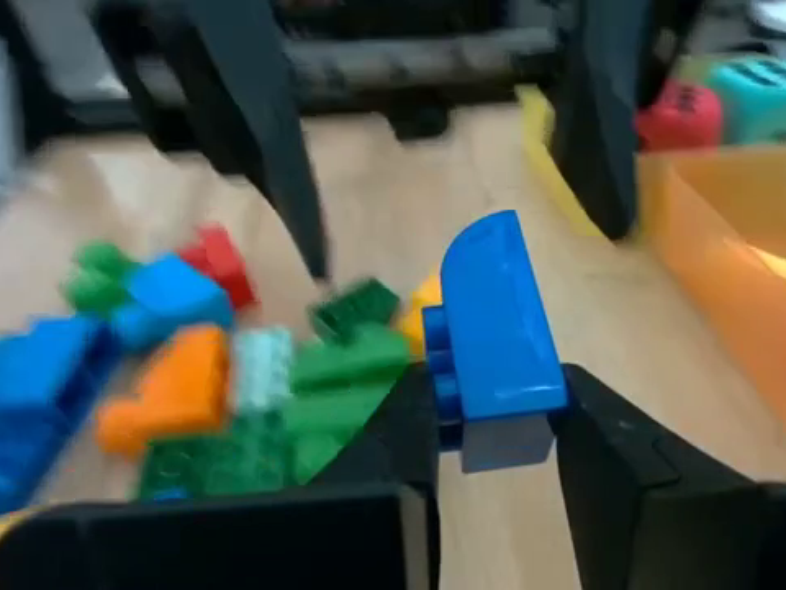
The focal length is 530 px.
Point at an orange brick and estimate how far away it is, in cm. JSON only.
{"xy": [174, 408], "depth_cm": 25.3}
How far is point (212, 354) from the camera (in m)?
0.279
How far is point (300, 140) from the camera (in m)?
0.137
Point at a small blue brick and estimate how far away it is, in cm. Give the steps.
Pixel: (177, 297)
Edge pixels: (113, 313), (217, 286)
Apparent size = √((217 - 113)² + (313 - 286)²) = 107 px
Physical size ≈ 6.4 cm
Distance = focal length · physical size / apparent size = 530 · 6.4 / 107 = 31.7 cm
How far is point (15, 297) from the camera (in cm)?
36.3
